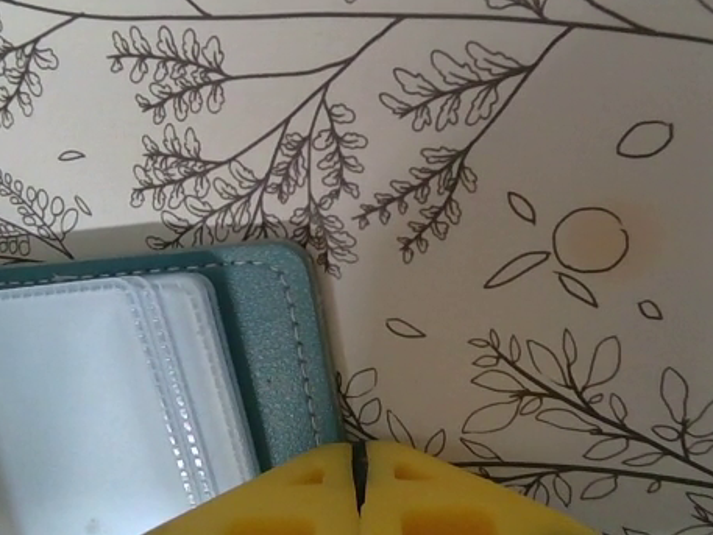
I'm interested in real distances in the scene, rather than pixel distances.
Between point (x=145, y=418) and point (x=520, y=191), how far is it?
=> 69 millimeters
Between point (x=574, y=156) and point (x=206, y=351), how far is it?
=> 60 millimeters
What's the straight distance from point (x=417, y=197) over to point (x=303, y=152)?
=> 17 millimeters
